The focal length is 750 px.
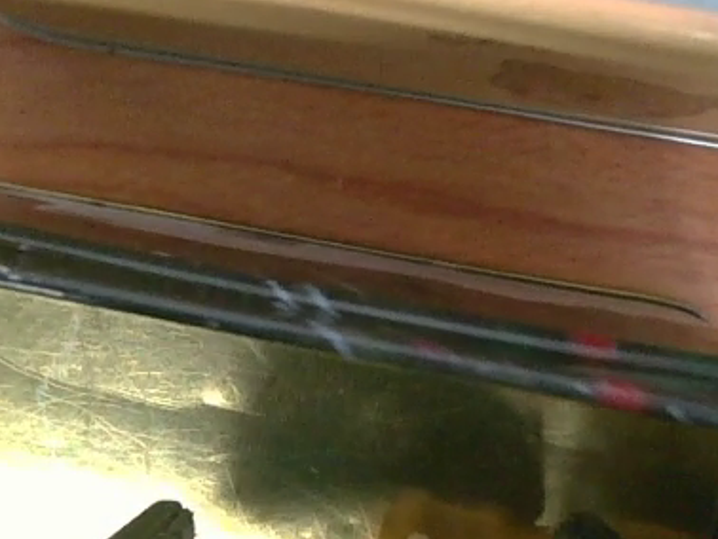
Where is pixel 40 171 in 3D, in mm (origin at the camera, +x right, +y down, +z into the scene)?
(-45, -14, 105)

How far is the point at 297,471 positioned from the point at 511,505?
31mm

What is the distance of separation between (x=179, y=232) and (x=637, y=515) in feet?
0.25

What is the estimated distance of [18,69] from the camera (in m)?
0.10

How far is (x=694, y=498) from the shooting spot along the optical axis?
4.07 inches

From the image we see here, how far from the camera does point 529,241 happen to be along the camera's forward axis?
0.339ft

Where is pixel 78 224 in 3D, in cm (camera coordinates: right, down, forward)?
(-3.9, -0.6, 10.5)

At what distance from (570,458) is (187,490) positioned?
0.182 feet

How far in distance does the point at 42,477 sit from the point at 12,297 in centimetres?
2.7

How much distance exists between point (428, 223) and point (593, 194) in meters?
0.02

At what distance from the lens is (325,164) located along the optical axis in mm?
103

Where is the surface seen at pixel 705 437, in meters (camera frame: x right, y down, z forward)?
(0.049, 0.024, 0.103)

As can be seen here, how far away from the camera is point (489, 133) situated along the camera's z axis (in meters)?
0.10

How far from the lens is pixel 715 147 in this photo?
100 millimetres

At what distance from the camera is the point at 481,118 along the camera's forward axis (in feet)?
0.33

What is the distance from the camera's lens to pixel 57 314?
0.11 m

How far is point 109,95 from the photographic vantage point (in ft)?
0.34
